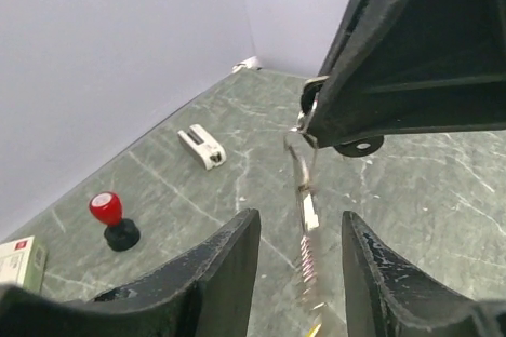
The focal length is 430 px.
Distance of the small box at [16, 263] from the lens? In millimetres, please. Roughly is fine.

Around 494 mm.

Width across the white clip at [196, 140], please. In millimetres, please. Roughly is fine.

Around 43 mm.

